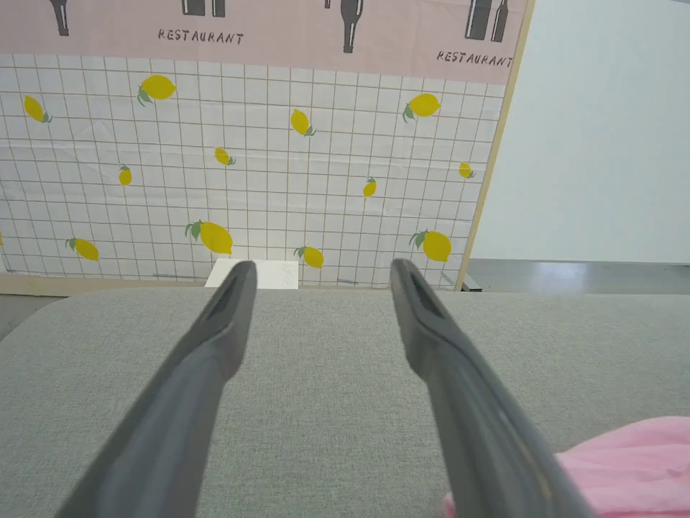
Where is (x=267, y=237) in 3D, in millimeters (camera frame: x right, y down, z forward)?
(-204, -59, 907)

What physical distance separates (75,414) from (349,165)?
0.73 m

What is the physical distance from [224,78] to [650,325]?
0.82 metres

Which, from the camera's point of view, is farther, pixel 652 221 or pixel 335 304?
pixel 652 221

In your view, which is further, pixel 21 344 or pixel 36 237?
pixel 36 237

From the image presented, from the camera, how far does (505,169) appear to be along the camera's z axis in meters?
1.09

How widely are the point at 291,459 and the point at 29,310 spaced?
3.368 ft

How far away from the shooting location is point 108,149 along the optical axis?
0.75 metres

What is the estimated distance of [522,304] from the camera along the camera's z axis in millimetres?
461

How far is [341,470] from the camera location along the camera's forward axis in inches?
9.20

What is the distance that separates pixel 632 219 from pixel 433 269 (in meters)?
0.76

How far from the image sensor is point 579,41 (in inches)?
37.65

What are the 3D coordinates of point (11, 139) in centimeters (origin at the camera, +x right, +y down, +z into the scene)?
(-76.1, -27.2, 70.3)

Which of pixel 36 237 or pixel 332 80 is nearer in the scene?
pixel 332 80

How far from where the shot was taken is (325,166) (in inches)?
33.17

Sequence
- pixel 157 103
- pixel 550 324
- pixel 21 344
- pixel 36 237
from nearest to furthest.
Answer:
pixel 21 344
pixel 550 324
pixel 157 103
pixel 36 237

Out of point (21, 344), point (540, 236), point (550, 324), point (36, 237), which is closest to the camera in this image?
point (21, 344)

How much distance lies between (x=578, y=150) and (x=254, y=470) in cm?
124.0

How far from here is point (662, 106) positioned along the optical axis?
107.3cm

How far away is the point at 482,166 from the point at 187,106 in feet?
2.33

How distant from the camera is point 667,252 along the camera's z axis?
1.33m

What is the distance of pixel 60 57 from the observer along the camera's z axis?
0.65 meters

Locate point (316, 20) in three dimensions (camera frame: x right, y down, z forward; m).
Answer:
(-0.058, -0.492, 0.701)
